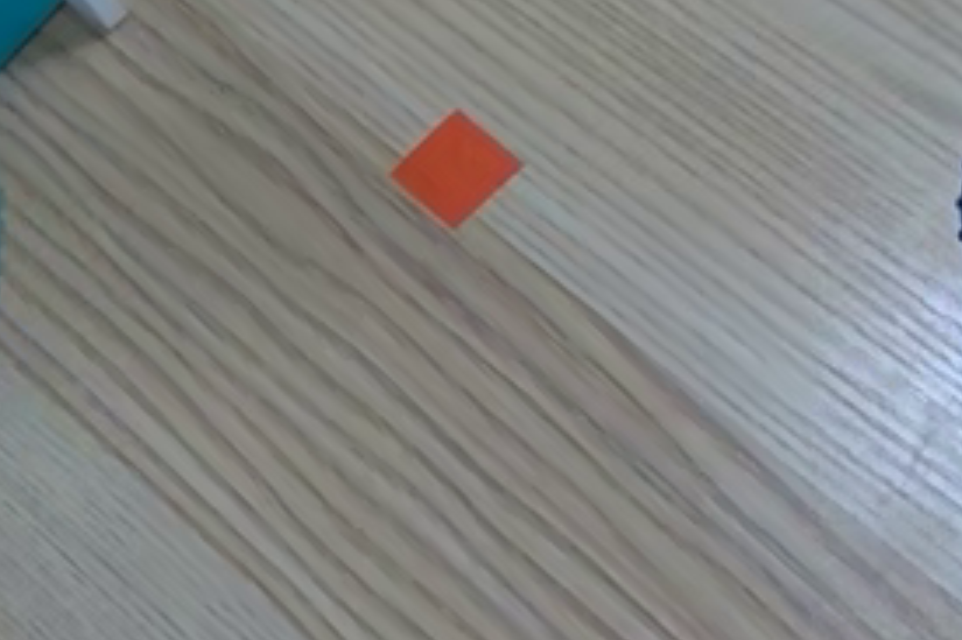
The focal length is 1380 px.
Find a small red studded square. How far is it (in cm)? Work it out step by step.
Pixel: (453, 173)
Opposite edges: (422, 203), (489, 137)
Apparent size = √((489 − 422)² + (203 − 137)²) = 94 px
True size ≈ 2.0 cm
Distance from the camera = focal length × true size / apparent size = 1380 × 2.0 / 94 = 29.4 cm
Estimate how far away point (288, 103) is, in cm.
29.3
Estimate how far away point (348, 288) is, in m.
0.276
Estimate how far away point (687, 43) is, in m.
0.300
